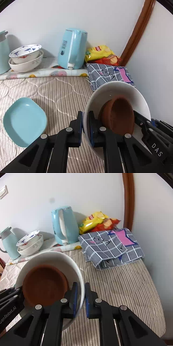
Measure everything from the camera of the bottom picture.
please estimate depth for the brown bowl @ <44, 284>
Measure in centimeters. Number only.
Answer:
11.6
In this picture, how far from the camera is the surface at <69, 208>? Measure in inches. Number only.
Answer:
13.4
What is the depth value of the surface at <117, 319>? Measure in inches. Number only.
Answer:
2.3
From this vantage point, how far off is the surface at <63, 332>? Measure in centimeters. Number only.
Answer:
17.1
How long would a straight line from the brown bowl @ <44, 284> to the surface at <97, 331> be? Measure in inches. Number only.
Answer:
8.2
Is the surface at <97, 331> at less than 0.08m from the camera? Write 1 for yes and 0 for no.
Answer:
0
